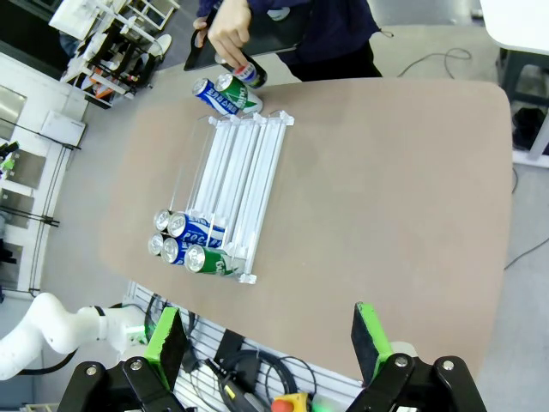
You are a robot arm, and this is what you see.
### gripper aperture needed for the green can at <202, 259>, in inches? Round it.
around 2 inches

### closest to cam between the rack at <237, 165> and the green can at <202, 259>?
the green can

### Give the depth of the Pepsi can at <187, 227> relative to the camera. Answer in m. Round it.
around 0.60 meters

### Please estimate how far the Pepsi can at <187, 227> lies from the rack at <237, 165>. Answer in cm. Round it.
around 22 centimeters

